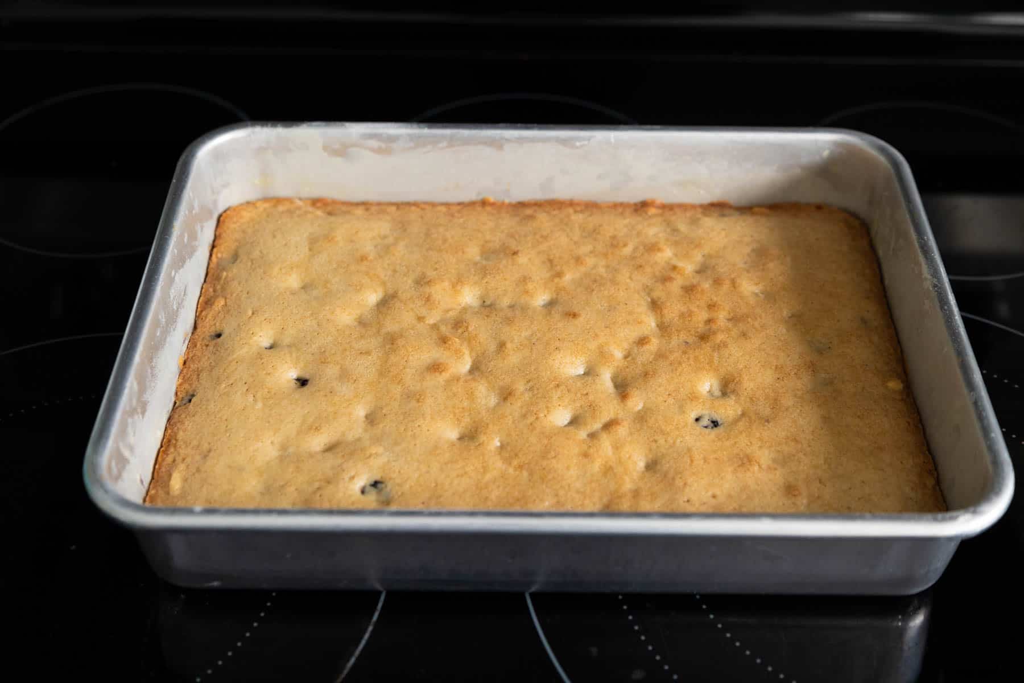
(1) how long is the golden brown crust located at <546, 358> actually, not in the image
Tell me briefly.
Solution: Estimated 30.6 cm.
